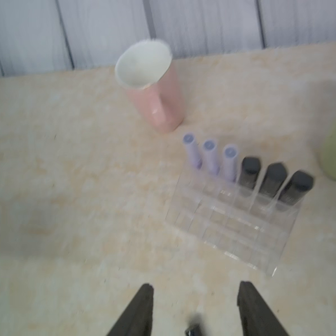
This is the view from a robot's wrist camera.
### Report the distance the organizer at x=234, y=232 lies ahead of the fingertips along the gripper's heading. Use cm.
14.4 cm

### Quick one: is the organizer at x=234, y=232 leftward of the tool tip? Answer yes or no.
No

